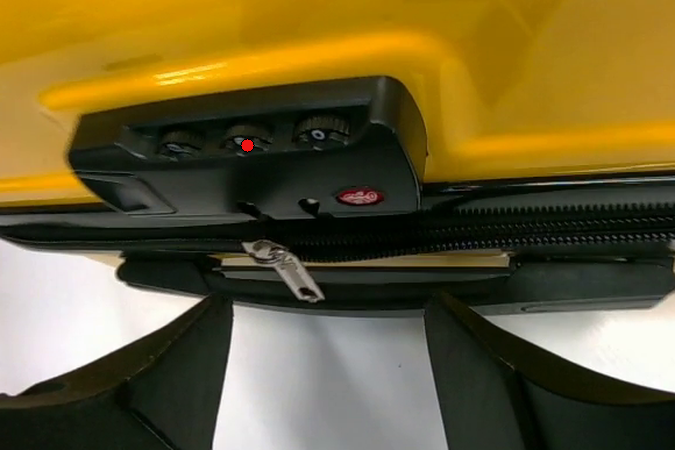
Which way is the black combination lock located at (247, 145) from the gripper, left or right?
left
